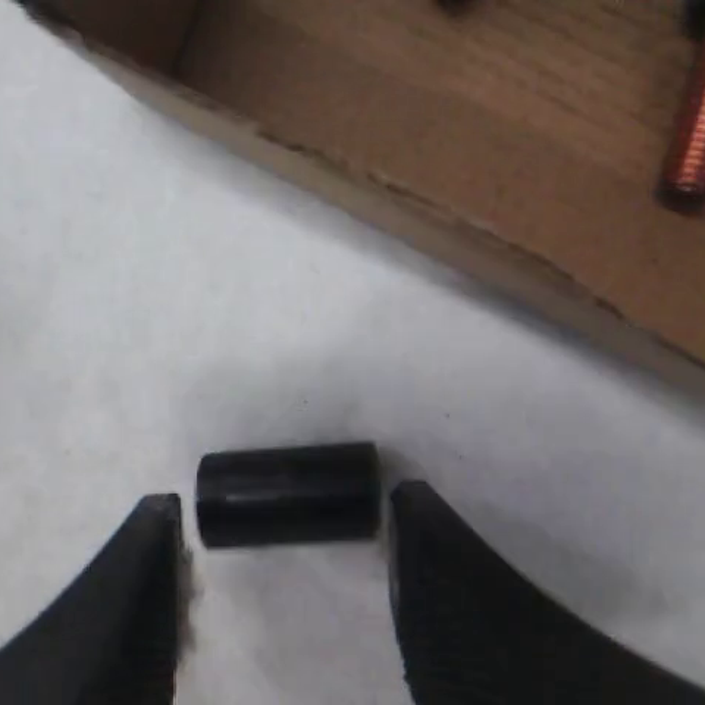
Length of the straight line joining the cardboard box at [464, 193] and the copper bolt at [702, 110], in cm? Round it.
About 4 cm.

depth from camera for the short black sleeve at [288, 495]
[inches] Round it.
The camera is 5 in from the short black sleeve at [288, 495].

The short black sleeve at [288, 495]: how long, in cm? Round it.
Around 3 cm, longest side.

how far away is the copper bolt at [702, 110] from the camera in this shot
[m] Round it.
Close to 0.13 m.

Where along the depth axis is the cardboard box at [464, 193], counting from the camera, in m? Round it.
I'd say 0.13 m.

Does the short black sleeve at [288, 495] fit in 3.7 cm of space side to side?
Yep.

